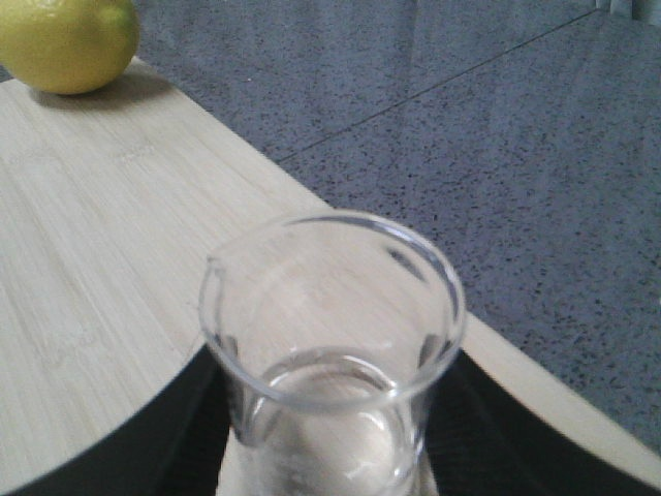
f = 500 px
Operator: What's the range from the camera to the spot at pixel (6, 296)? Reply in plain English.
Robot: 180 mm or so.
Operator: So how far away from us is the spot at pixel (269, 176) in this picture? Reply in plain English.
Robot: The spot at pixel (269, 176) sits about 228 mm away.
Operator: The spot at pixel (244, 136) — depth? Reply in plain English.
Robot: I'd estimate 287 mm.
